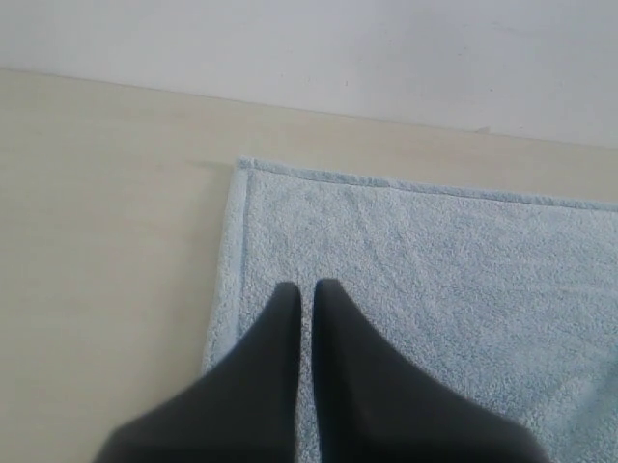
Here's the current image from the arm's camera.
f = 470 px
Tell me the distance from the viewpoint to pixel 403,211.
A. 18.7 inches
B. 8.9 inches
A.
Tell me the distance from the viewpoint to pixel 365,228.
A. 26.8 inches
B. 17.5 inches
B.
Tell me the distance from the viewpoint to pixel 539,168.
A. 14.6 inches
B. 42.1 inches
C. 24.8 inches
C.
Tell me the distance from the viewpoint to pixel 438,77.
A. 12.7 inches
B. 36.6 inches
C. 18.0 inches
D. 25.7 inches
D.
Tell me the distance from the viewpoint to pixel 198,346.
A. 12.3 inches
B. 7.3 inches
A.
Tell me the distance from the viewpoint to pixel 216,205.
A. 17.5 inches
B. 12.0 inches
A.
